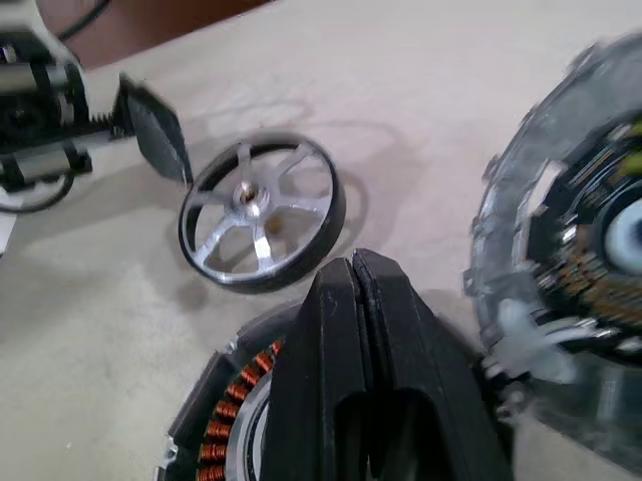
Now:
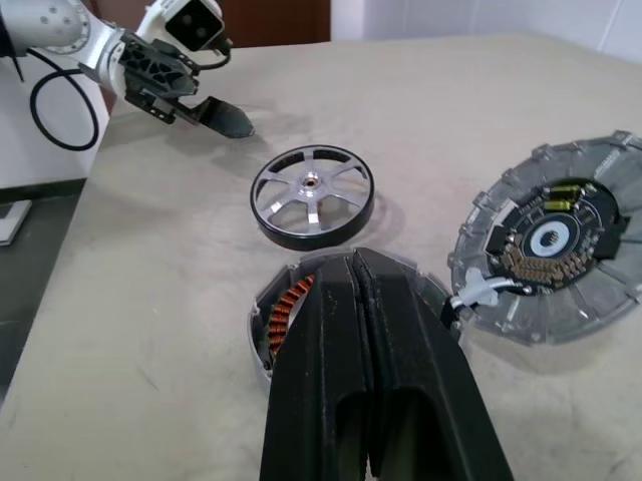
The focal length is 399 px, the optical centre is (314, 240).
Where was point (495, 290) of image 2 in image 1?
[562, 347]
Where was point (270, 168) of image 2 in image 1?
[200, 187]
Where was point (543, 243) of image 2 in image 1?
[635, 243]
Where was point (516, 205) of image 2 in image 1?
[562, 171]
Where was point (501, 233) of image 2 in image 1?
[546, 229]
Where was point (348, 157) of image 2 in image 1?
[297, 143]
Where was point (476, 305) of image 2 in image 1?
[531, 377]
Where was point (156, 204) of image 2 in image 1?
[79, 270]
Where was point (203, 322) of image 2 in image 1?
[133, 449]
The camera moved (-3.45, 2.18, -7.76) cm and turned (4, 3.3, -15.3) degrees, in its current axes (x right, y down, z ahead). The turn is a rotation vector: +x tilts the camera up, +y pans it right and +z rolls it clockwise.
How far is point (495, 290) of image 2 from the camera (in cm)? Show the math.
Same point in image 1: (562, 347)
Lens distortion: small
With the camera's turn undone = (562, 347) rotated by (-4, -3.3, 15.3) degrees = (498, 432)
Shift in y = 432 - 290 = 142 px
Pixels from centre = 432 - 240 = 192 px
Depth = (focal length * move down - pixels from centre * move ahead) / shift = (399 * 2.18 - 192 * (-7.76)) / 142 = (869.82 - (-1489.92)) / 142 = 2359.74 / 142 = 16.6 cm
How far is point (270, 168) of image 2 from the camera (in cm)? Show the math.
Same point in image 1: (200, 187)
Lens distortion: small
With the camera's turn undone = (200, 187) rotated by (-4, -3.3, 15.3) degrees = (191, 183)
Shift in x = 191 - 270 = -79 px
Pixels from centre = 191 - 314 = -123 px
Depth = (focal length * move right - pixels from centre * move ahead) / shift = (399 * (-3.45) - (-123) * (-7.76)) / (-79) = (-1376.55 - 954.48) / (-79) = -2331.03 / (-79) = 29.5 cm
